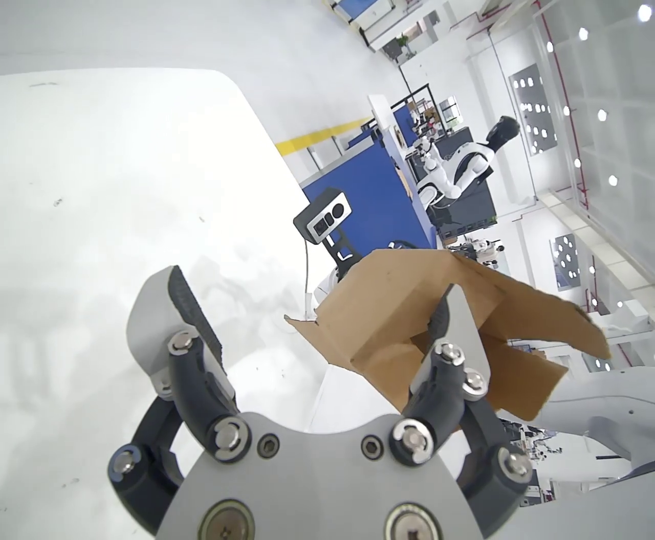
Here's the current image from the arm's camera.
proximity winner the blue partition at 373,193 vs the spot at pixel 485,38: The blue partition at 373,193.
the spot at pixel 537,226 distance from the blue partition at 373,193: 6517mm.
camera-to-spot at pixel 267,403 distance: 372mm.
